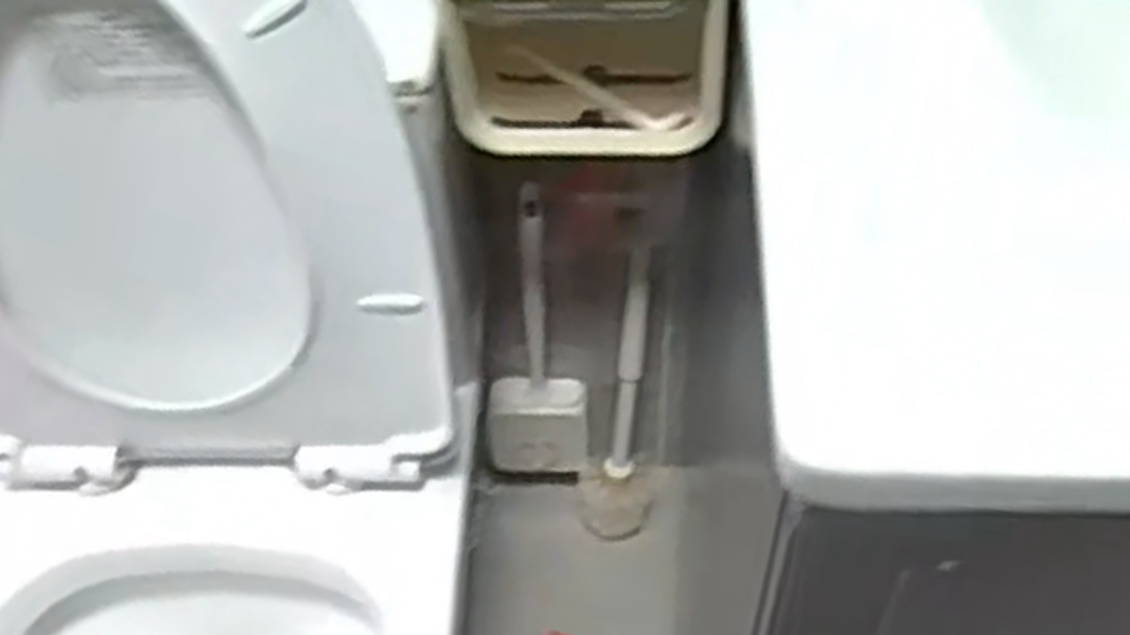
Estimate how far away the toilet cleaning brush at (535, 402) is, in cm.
121.3
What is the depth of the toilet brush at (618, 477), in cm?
124.8
